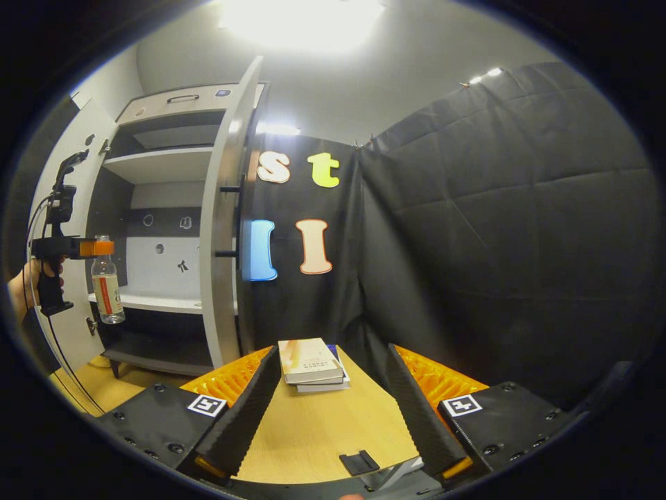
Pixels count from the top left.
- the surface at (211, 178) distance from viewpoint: 24.1 cm
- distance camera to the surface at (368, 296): 111.4 cm
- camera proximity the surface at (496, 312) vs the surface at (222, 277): the surface at (222, 277)
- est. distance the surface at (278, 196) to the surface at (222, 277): 83.3 cm
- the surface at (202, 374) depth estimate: 44.3 cm
